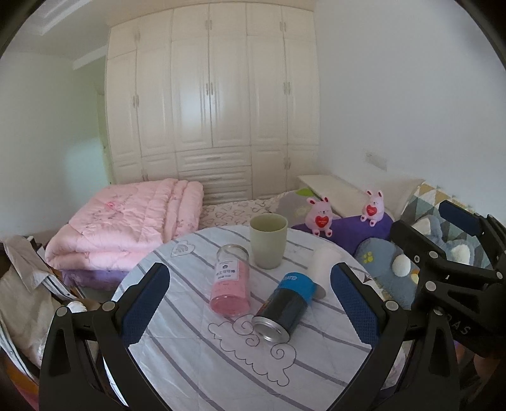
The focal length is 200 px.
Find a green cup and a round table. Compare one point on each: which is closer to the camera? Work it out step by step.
Green cup: pixel (269, 240), depth ≈ 36.8 cm
Round table: pixel (196, 364), depth ≈ 21.0 cm
Depths: 21.0 < 36.8
Closer: round table
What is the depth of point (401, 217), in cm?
75.7
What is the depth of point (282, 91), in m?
1.758
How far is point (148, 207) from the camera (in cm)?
108.6
